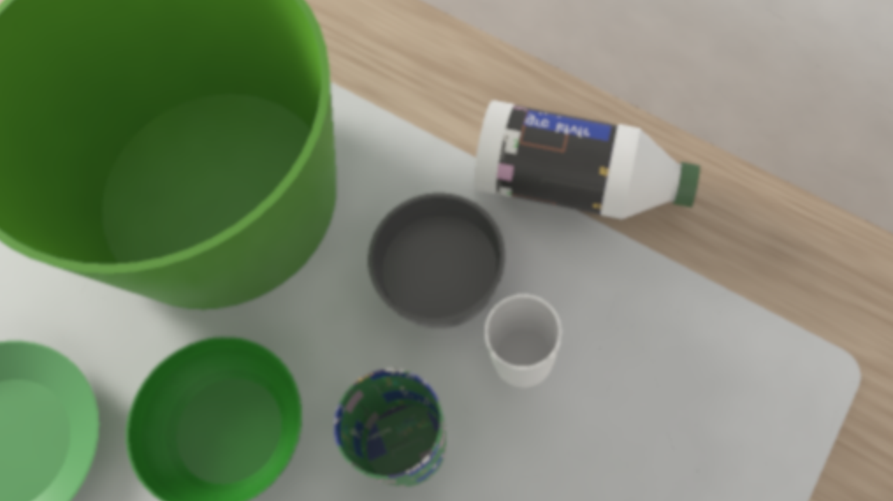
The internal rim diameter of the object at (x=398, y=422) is 2.3 inches.
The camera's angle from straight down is 20°.
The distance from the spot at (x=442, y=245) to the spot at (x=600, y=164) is 4.9 inches.
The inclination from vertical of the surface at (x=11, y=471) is 90°.
